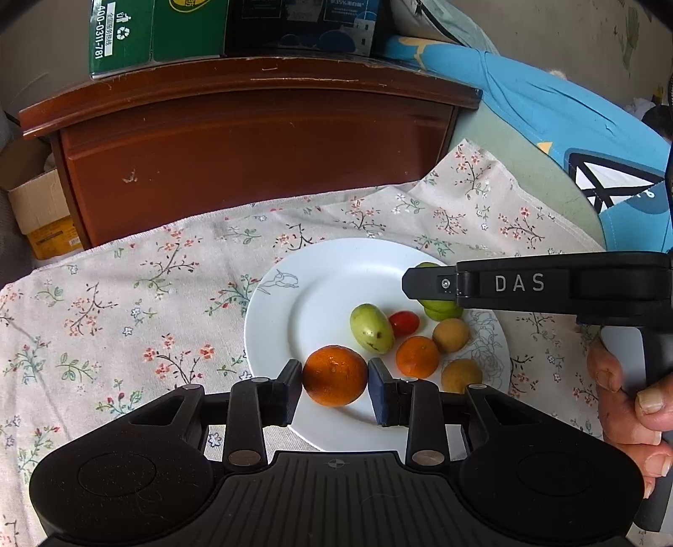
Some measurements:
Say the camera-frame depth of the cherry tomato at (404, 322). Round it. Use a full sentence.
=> The image puts the cherry tomato at (404, 322) at a depth of 23 centimeters.
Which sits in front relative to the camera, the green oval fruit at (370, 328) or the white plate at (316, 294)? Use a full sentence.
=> Comparing how far the green oval fruit at (370, 328) and the white plate at (316, 294) are from the camera, the nearer is the green oval fruit.
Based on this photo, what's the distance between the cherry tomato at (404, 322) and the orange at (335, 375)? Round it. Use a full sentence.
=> The distance from the cherry tomato at (404, 322) to the orange at (335, 375) is 10 centimeters.
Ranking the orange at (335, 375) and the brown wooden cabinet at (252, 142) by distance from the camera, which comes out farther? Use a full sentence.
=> Of the orange at (335, 375) and the brown wooden cabinet at (252, 142), the one sitting further away is the brown wooden cabinet.
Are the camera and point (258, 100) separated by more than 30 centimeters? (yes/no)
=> No.
